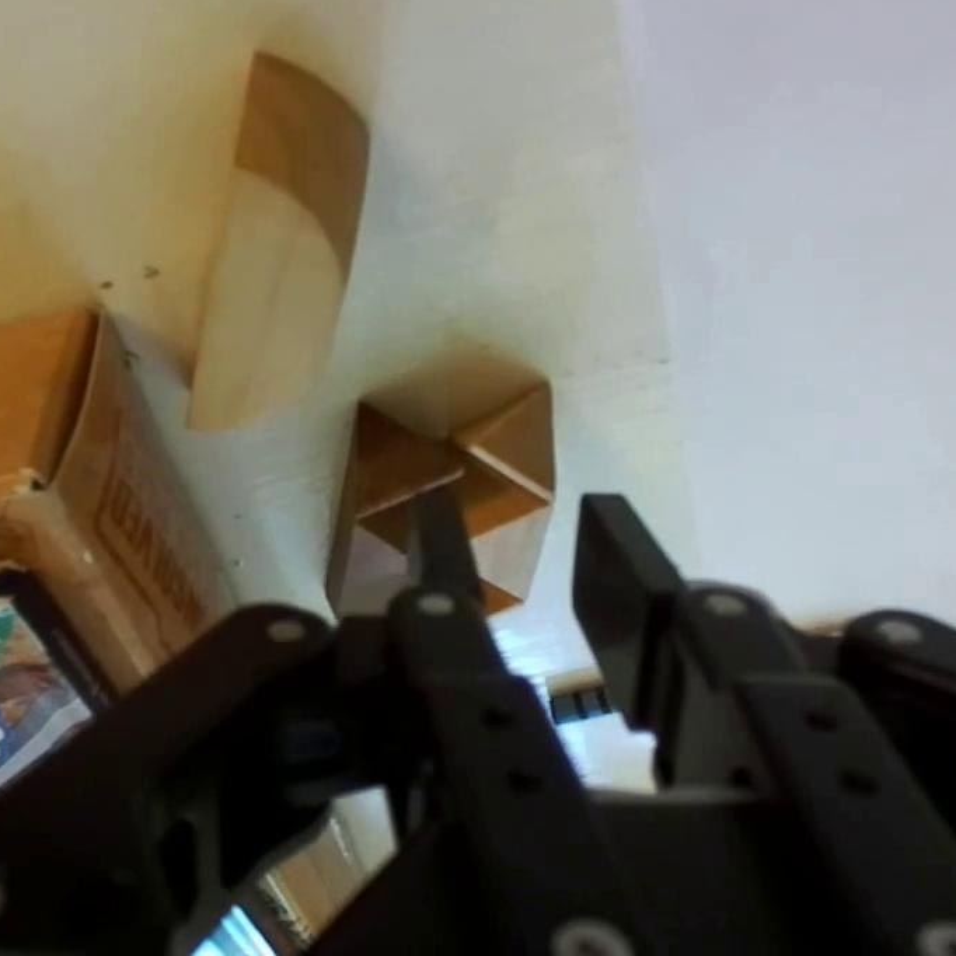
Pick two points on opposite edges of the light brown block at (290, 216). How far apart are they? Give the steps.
Actual size ≈ 6.3 cm
Opposite edges: (250, 421), (318, 79)
Apparent size = √((318 − 250)² + (421 − 79)²) = 349 px
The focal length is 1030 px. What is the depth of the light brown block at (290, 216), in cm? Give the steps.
Distance from the camera = focal length × actual size / apparent size = 1030 × 6.3 / 349 = 18.6 cm
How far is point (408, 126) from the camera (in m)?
0.182
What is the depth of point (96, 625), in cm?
18.9
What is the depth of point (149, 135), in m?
0.182
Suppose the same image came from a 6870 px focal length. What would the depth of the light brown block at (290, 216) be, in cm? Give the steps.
Distance from the camera = focal length × actual size / apparent size = 6870 × 6.3 / 349 = 124.0 cm
